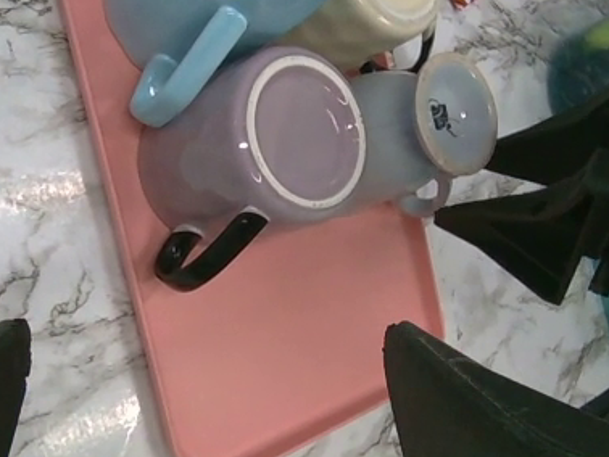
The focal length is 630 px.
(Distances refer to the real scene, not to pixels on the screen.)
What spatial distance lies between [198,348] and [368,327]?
128mm

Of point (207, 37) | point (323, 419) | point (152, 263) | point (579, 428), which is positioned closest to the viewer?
point (579, 428)

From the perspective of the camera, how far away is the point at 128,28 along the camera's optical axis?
1.026 ft

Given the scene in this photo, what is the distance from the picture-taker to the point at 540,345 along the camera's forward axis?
1.801ft

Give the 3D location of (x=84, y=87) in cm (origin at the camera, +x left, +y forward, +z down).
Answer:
(10.8, 30.2, -6.9)

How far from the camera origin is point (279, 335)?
37.4 cm

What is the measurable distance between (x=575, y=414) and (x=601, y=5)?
26.67 inches

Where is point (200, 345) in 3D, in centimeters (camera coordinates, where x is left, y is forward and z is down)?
(5.7, 33.9, 6.4)

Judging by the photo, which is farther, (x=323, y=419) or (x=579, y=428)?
(x=323, y=419)

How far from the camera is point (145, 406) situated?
0.317 metres

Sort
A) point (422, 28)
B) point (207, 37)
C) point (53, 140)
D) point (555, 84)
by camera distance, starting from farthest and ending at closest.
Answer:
point (555, 84)
point (422, 28)
point (53, 140)
point (207, 37)

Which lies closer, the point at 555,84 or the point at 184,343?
the point at 184,343

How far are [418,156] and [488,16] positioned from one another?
0.258 metres

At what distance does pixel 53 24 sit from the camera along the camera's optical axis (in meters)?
0.306

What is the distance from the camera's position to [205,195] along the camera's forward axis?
28.8cm

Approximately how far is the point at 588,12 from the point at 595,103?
384 mm

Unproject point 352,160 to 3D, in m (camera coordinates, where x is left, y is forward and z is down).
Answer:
(-0.022, 0.305, -0.032)

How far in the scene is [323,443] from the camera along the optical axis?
0.390 meters

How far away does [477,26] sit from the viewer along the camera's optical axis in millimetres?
534

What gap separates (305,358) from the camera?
0.385 metres

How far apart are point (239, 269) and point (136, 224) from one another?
68 mm

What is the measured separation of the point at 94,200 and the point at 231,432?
14.8 centimetres

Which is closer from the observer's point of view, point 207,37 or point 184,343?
point 207,37
